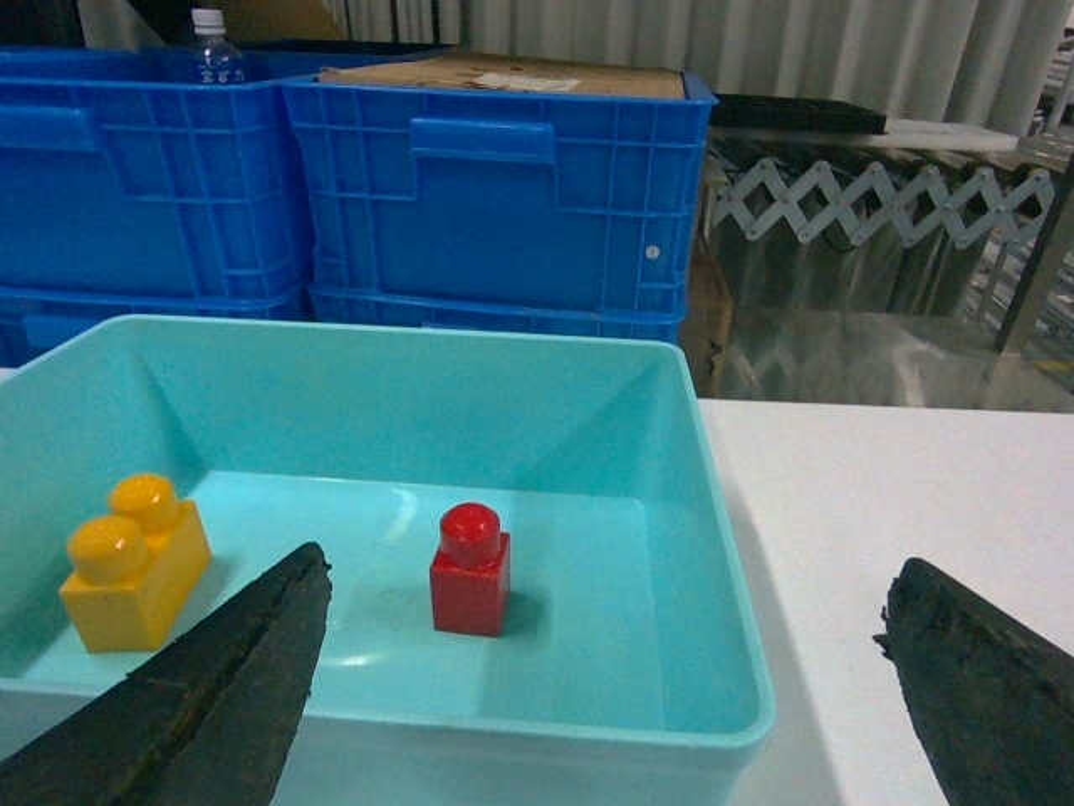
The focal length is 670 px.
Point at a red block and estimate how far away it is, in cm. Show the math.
Position in the image: (474, 570)
Edges: (469, 502), (469, 633)
Span in pixels = 633 - 502 = 131 px
Physical span: about 6.0 cm
Distance = focal length * physical span / span in pixels = 670 * 6.0 / 131 = 30.7 cm
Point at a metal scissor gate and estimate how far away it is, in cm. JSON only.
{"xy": [873, 202], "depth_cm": 126.0}
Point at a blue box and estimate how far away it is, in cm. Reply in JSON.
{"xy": [720, 556], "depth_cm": 21.9}
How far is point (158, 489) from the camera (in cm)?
30.0
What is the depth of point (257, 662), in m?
0.078
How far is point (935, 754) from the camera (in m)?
0.089
